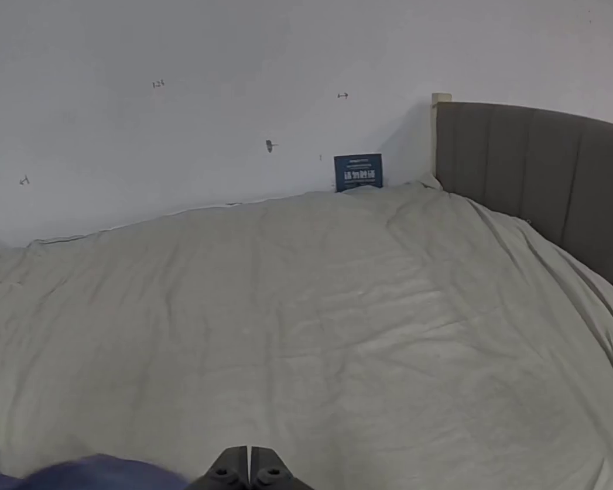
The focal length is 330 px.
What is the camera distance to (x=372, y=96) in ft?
3.67

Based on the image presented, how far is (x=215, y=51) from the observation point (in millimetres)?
985

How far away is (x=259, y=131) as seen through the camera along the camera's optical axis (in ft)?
3.64

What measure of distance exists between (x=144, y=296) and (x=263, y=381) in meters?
0.32

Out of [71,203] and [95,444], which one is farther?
[71,203]

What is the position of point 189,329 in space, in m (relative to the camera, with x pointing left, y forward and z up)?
(0.170, 0.453, -0.121)

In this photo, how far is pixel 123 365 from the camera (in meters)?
0.38

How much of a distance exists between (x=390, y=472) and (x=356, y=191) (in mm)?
976

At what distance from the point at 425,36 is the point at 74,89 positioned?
1265 millimetres

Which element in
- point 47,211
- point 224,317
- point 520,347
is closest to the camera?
point 520,347

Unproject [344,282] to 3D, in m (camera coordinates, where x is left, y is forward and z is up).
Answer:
(-0.064, 0.551, -0.061)

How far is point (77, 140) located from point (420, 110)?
124.8cm

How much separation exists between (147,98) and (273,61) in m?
0.44

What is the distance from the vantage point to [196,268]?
25.11 inches

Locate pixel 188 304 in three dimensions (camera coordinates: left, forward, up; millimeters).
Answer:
(194, 515, -95)

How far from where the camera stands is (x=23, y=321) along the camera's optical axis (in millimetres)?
486

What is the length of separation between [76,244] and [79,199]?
0.859ft

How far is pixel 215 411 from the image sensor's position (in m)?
0.32

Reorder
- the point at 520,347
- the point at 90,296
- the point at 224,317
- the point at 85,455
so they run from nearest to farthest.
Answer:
1. the point at 85,455
2. the point at 520,347
3. the point at 224,317
4. the point at 90,296

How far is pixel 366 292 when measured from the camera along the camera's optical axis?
20.45 inches

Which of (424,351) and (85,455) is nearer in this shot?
(85,455)

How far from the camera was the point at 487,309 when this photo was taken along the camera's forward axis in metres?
0.45
